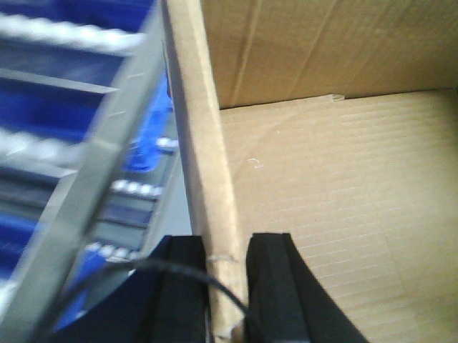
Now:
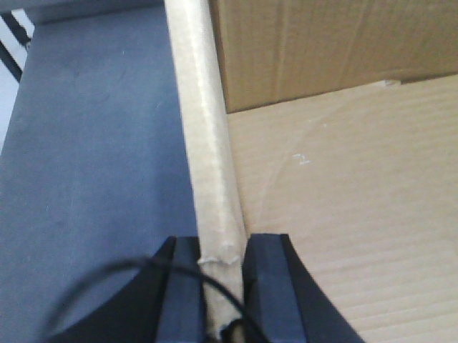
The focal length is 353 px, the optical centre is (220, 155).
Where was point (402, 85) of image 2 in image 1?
[345, 100]
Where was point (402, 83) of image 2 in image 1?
[346, 98]
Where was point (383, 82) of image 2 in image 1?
[330, 96]
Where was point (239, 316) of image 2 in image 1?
moved
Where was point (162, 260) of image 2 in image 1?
on the gripper
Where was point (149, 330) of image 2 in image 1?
on the gripper
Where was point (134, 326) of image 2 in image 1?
on the gripper
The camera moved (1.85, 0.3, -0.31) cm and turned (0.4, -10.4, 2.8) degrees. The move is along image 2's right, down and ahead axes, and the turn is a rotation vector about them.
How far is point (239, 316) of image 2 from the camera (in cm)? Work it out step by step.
Match in image 1: it moved, so can't triangulate
Depth by eye ~ 8.3 cm
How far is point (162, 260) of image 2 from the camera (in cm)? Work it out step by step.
Match in image 1: it moves with the camera, so can't triangulate
Depth by eye ~ 9.2 cm
